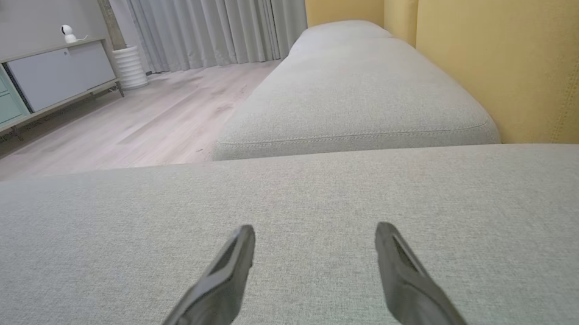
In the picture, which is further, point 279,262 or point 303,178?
point 303,178

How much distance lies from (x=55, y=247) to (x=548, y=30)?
693 millimetres

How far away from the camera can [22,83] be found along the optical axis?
2035mm

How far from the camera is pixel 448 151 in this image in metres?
0.368

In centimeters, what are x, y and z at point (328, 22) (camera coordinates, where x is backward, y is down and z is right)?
(-245.0, -105.5, 30.1)

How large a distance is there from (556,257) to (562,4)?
0.437 m

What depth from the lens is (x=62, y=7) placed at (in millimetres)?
2819

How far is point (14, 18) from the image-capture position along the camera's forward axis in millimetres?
2399

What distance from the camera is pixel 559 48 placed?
435 mm

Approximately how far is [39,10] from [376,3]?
8.696 feet

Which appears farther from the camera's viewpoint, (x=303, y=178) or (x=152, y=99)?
(x=152, y=99)

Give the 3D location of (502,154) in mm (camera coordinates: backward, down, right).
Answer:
(-333, -10, 246)

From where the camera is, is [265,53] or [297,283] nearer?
[297,283]

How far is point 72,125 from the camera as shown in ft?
7.562

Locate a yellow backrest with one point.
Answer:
[561,56]

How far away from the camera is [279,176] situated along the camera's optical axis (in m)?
0.343

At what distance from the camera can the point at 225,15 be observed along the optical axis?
3.561 meters

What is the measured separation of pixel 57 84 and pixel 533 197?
2806 millimetres
